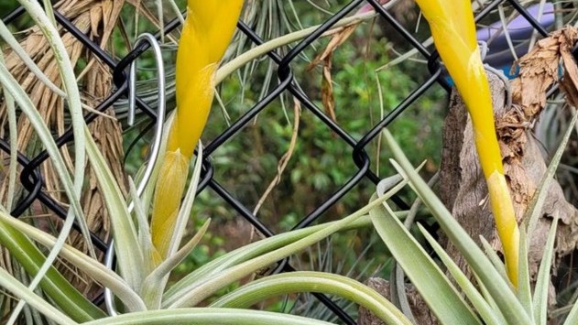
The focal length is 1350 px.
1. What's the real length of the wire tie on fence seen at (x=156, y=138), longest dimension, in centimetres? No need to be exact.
I'd say 12 cm.
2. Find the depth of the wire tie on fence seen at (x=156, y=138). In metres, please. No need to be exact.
That's 0.60 m.
